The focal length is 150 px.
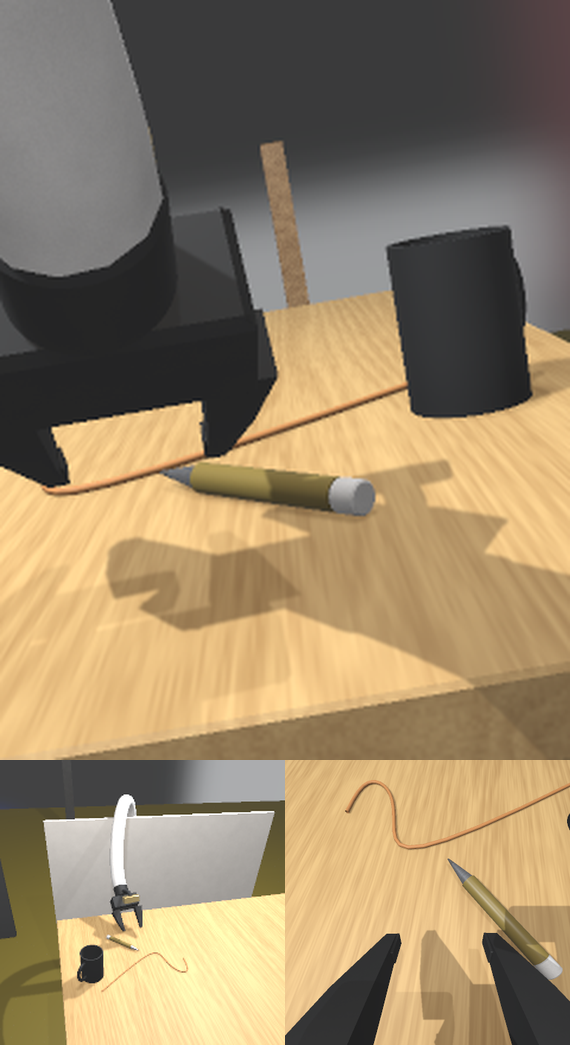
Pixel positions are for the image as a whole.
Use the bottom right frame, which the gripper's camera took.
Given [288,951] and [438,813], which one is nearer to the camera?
[288,951]

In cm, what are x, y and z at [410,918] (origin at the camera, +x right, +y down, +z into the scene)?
(-1.6, 1.6, 15.6)

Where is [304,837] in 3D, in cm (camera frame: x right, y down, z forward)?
(-15.6, -8.3, 21.1)

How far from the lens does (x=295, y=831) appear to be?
0.217 m

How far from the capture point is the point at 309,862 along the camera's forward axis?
0.195m

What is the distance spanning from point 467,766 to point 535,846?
0.561ft

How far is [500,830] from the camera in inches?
7.22

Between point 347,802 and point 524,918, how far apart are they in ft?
0.900

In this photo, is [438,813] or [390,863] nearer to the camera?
[390,863]

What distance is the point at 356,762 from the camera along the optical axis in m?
0.262

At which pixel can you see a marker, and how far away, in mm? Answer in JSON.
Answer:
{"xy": [509, 925], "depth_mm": 128}

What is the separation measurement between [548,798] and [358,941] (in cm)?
29.6

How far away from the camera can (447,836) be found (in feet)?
0.618

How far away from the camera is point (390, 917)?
0.159 m

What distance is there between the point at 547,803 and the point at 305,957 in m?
0.334

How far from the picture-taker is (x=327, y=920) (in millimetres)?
166

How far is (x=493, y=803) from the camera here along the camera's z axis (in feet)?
0.659

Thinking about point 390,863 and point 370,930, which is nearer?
point 370,930
